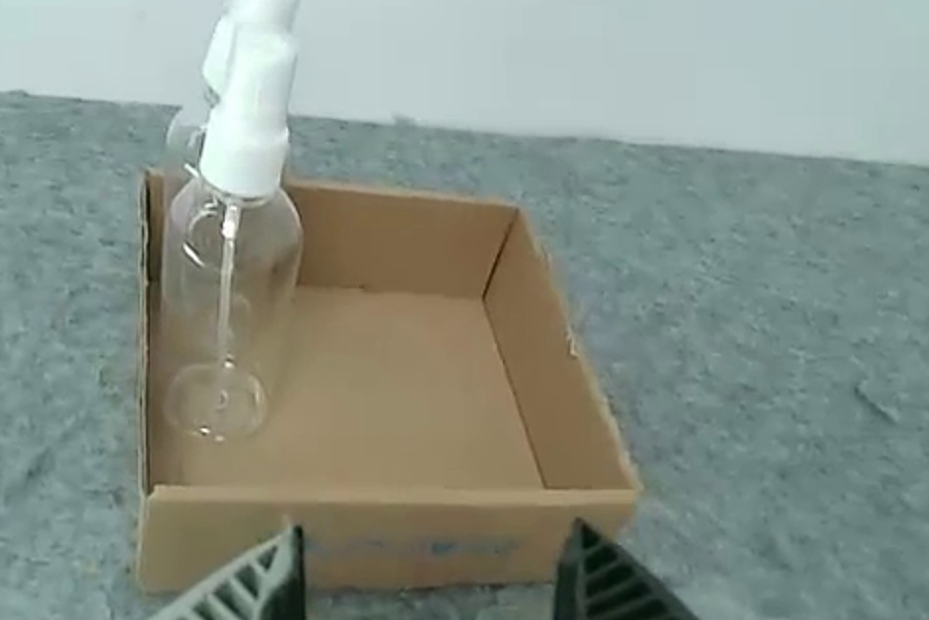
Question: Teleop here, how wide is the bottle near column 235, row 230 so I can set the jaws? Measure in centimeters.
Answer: 5.2

